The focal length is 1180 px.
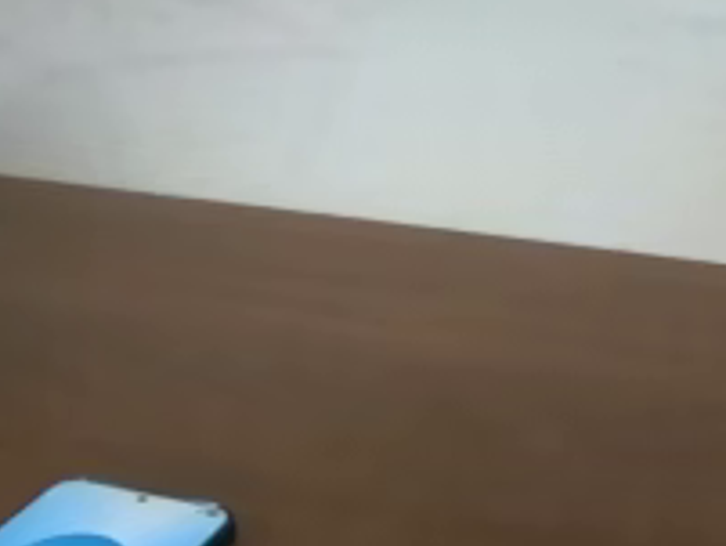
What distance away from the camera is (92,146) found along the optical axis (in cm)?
76.1

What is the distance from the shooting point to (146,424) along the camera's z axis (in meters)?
0.498

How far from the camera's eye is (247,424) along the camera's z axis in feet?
1.613

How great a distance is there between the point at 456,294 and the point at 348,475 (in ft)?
0.545

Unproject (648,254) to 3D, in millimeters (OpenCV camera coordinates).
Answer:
(156, -10, 628)

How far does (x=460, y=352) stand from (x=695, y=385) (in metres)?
0.109

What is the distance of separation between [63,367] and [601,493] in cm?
25.3

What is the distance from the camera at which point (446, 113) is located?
2.129 feet

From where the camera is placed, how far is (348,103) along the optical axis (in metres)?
0.673

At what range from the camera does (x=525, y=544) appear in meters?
0.401

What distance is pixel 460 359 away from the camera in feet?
1.746

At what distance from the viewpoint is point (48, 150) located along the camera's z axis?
0.777 metres

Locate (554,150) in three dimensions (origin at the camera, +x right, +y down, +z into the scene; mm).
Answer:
(104, -66, 629)

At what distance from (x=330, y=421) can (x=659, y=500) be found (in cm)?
14.2

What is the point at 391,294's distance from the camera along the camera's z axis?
0.599 metres

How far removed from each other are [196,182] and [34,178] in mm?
115

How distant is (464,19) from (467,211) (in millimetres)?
105

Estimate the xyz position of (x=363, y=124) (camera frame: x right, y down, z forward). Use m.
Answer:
(0.004, -0.081, 0.675)
